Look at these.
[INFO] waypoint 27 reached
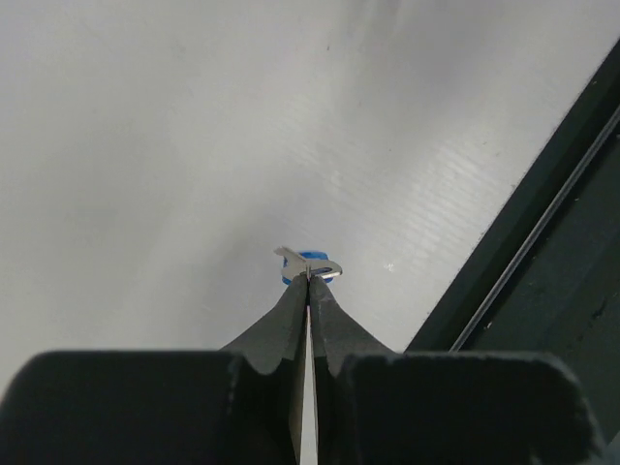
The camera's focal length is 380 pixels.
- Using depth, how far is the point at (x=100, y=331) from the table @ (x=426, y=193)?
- 232 mm
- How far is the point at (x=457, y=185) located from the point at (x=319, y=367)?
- 231 mm
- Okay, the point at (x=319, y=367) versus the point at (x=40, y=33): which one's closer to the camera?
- the point at (x=319, y=367)
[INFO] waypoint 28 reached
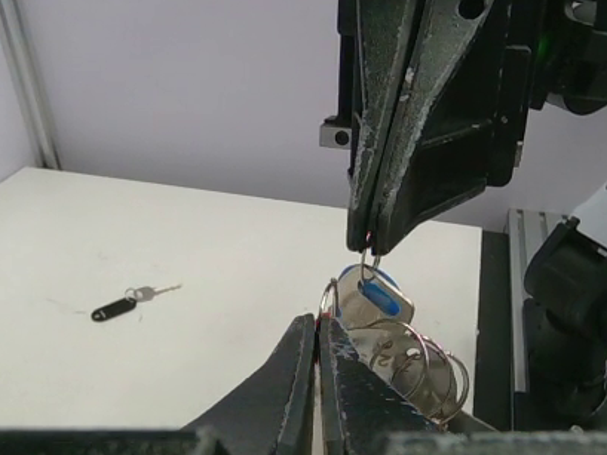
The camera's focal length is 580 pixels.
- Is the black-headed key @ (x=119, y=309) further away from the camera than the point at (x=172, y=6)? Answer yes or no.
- no
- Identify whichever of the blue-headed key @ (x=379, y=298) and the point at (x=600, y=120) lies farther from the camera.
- the point at (x=600, y=120)
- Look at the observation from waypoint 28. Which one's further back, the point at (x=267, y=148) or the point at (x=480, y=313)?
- the point at (x=267, y=148)
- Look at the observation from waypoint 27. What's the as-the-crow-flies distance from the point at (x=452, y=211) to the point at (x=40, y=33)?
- 272 mm
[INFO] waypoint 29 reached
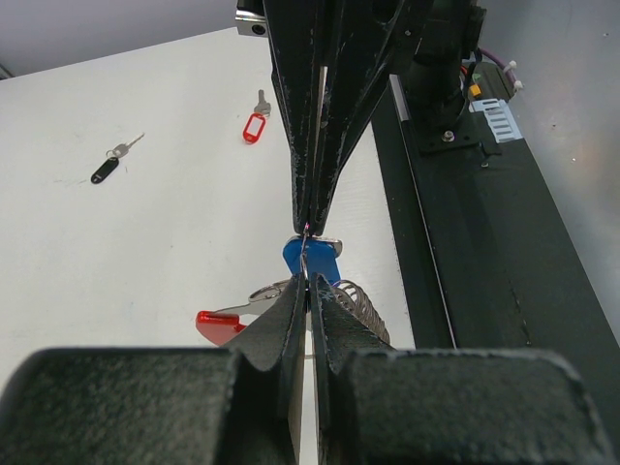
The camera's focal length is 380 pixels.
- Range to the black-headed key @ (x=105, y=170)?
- 532 mm
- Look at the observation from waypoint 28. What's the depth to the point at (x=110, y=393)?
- 524 mm
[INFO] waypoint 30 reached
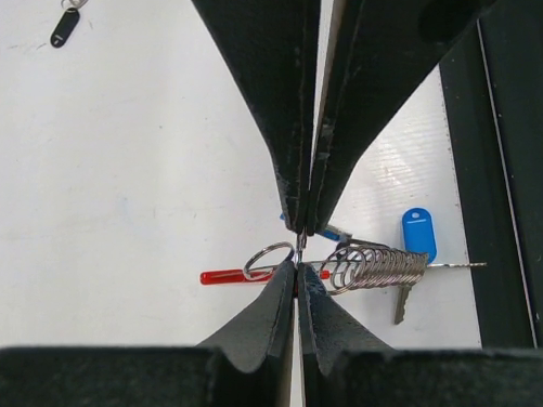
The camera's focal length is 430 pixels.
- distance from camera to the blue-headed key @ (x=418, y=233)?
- 308 mm
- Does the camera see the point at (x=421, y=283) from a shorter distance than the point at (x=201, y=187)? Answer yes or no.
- yes
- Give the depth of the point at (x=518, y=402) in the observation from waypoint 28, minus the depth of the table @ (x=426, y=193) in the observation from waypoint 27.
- 260 mm
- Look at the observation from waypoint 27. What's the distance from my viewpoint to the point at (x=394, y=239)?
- 249 mm
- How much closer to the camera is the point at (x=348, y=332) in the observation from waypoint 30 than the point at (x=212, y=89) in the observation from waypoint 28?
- 749 mm
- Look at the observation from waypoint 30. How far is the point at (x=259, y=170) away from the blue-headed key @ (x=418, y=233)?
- 146 mm
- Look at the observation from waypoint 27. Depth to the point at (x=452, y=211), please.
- 248 mm
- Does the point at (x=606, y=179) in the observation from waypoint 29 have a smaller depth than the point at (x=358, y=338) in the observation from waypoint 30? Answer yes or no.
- no
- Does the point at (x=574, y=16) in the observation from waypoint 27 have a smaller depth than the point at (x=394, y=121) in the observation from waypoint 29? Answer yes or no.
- yes
